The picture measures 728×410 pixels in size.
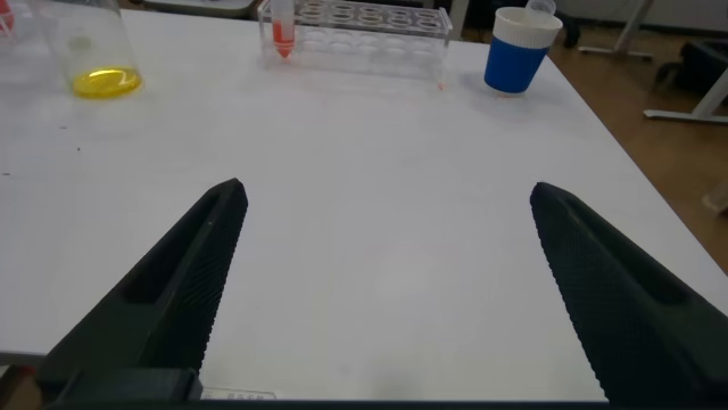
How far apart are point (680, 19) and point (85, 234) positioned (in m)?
4.448

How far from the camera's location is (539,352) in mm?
236

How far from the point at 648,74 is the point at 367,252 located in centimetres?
307.7

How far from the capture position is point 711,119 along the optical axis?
1991 millimetres

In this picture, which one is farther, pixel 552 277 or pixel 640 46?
pixel 640 46

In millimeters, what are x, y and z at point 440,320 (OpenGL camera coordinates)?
(53, -75, -247)

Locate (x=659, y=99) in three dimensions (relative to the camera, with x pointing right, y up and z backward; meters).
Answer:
(1.799, 0.658, -2.204)

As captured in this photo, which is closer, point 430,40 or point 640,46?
point 430,40

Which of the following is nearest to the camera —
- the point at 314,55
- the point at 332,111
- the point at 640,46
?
the point at 332,111

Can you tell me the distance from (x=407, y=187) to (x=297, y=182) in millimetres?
101

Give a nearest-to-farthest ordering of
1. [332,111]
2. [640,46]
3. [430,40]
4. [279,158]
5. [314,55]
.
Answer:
1. [279,158]
2. [332,111]
3. [430,40]
4. [314,55]
5. [640,46]

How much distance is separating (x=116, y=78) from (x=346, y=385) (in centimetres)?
40.5

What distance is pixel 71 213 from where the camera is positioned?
28.7 cm

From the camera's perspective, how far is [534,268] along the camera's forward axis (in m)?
0.284

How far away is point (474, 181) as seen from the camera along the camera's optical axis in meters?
0.355

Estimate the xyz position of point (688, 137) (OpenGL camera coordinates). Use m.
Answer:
(1.703, 0.371, -1.899)

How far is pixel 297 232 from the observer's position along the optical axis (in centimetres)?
29.1

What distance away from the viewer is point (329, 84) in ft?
1.551

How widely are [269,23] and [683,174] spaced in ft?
6.415

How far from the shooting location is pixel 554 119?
454 millimetres

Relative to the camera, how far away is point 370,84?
1.580 ft

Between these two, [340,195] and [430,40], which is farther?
[430,40]

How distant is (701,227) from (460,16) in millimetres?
1293
